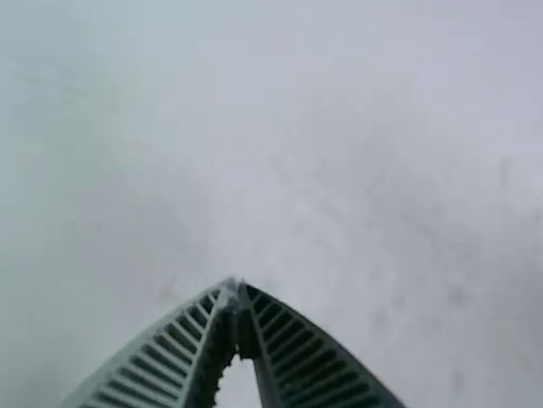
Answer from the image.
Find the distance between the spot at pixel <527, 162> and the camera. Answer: 20.8 centimetres
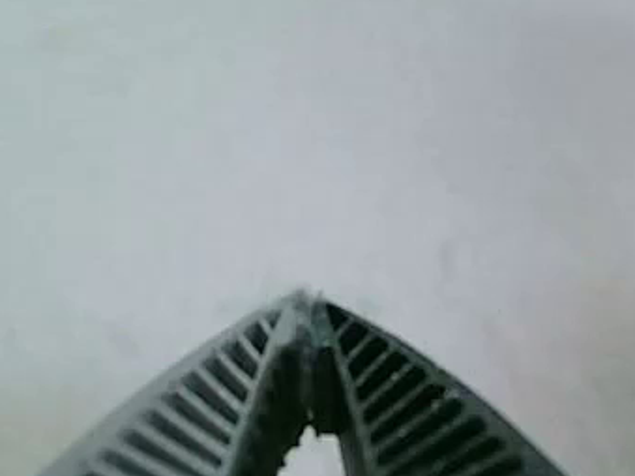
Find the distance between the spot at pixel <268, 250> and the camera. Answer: 25.9 centimetres
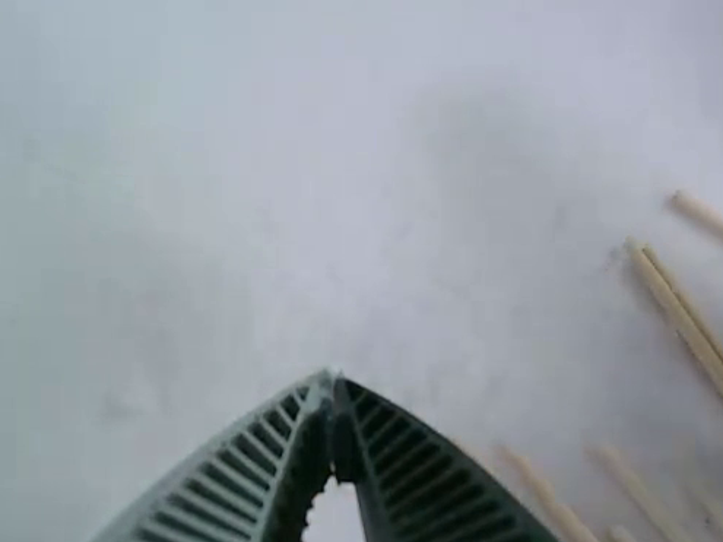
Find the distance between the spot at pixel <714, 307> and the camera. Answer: 20.7 centimetres
